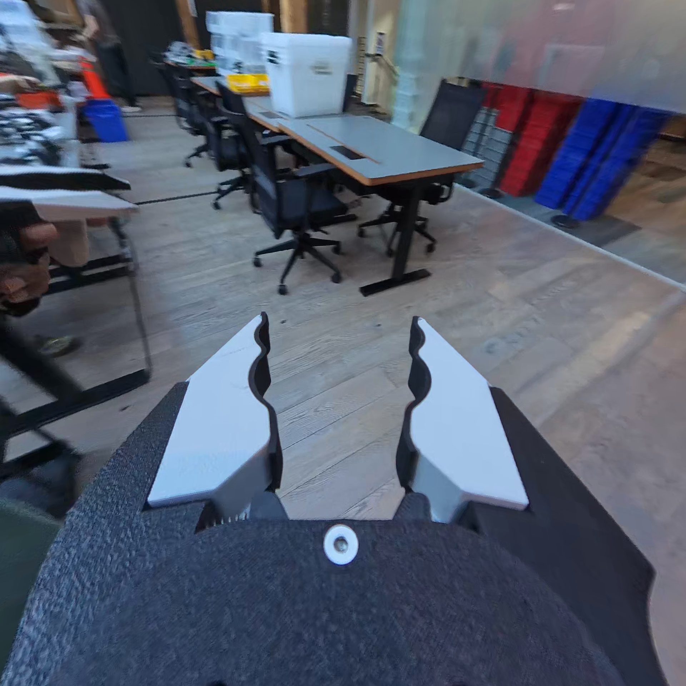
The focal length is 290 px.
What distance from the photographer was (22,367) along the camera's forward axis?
1070 millimetres

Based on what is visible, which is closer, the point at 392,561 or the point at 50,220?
the point at 392,561

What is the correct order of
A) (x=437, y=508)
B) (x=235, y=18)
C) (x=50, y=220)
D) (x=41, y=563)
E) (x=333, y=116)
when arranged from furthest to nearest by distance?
(x=235, y=18) > (x=333, y=116) > (x=41, y=563) > (x=50, y=220) > (x=437, y=508)

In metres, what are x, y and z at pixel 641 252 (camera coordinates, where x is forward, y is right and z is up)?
(2.518, 2.615, 0.796)

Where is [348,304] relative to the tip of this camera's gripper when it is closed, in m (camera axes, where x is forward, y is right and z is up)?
(1.732, 0.034, 0.237)

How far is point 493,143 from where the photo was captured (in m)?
3.235

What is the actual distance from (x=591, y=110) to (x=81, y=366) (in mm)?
4315

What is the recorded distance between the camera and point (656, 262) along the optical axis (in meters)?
2.399

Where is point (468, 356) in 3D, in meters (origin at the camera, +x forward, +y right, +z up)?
(1.623, 0.706, -0.076)

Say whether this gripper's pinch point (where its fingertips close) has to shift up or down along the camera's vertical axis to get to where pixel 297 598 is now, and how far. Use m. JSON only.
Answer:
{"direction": "down", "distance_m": 0.053}

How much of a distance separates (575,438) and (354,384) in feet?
3.396

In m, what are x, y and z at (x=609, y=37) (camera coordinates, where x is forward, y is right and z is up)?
(2.028, 1.880, 2.152)

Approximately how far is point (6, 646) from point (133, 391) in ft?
4.565

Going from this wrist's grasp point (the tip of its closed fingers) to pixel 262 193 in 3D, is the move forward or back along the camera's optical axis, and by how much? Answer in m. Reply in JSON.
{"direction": "forward", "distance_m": 1.609}

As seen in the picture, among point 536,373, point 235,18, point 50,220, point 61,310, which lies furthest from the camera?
point 235,18

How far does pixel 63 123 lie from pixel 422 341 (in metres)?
2.688

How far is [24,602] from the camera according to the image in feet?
0.773

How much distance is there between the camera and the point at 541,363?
160.6cm

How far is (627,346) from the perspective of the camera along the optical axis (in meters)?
1.722

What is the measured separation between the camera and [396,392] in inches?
56.66

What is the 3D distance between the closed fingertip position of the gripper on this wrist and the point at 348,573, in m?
0.118

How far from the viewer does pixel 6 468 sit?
103.7 centimetres

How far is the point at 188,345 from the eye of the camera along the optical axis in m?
1.593

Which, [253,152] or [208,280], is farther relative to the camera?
[208,280]

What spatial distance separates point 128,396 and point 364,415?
112.7 cm

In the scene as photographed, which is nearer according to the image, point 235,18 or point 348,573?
point 348,573

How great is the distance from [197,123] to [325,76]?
6.062 ft
